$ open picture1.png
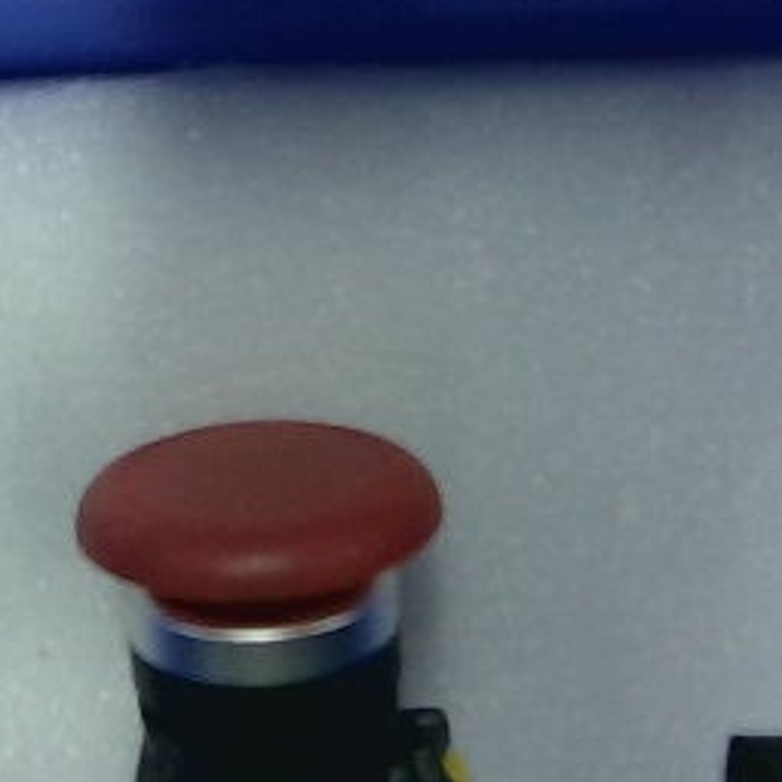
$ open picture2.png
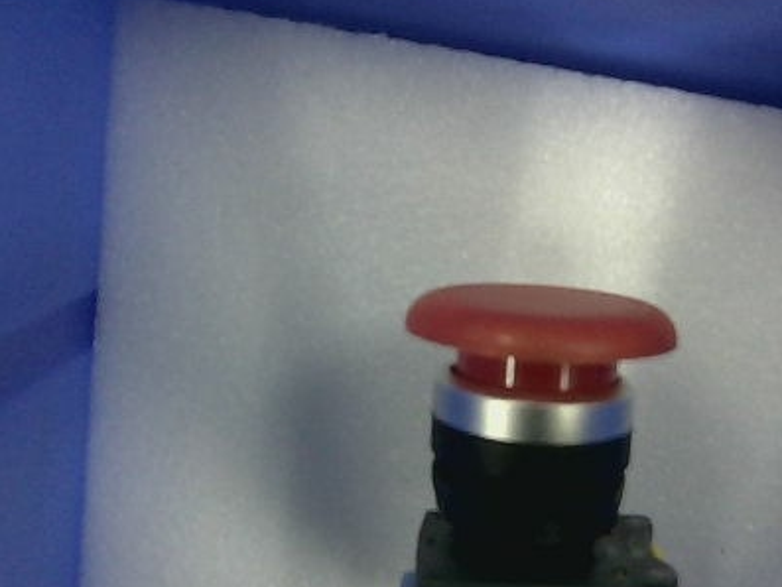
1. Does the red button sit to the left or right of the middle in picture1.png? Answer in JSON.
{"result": "left"}
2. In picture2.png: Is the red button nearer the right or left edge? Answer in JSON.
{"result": "right"}
